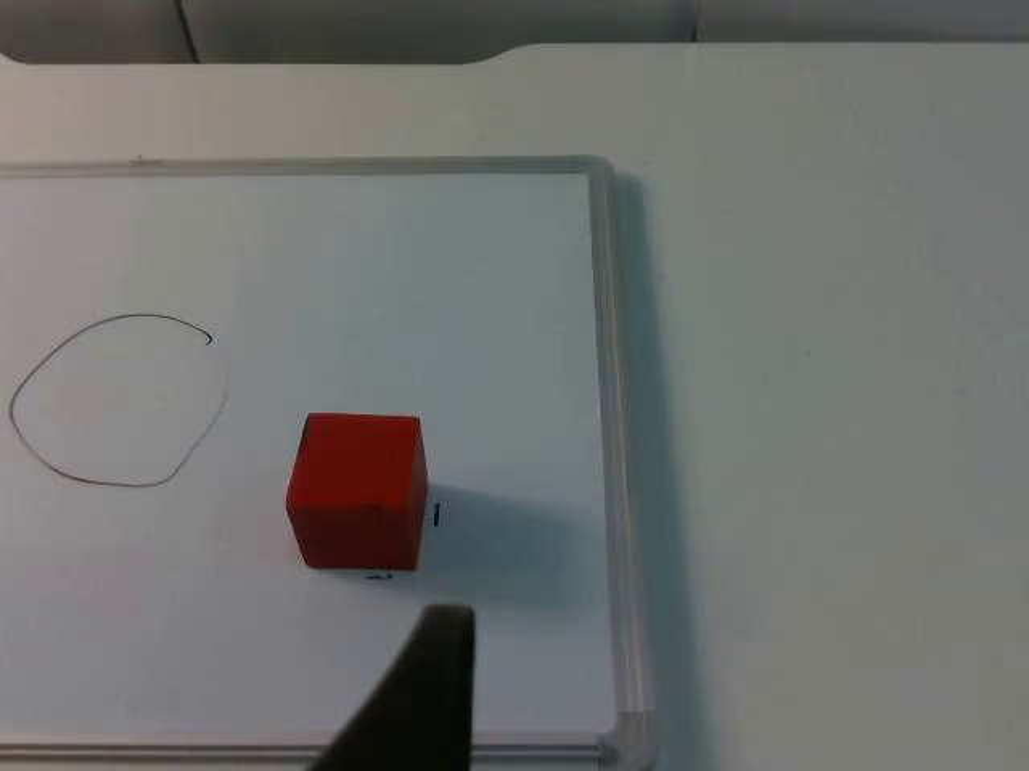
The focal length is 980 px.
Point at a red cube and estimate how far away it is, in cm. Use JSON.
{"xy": [359, 485], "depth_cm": 39.2}
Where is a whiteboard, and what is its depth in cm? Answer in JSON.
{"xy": [430, 289], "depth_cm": 54.6}
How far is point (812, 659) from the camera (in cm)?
40.2
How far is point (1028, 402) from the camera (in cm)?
49.0
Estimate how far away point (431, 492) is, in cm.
45.4
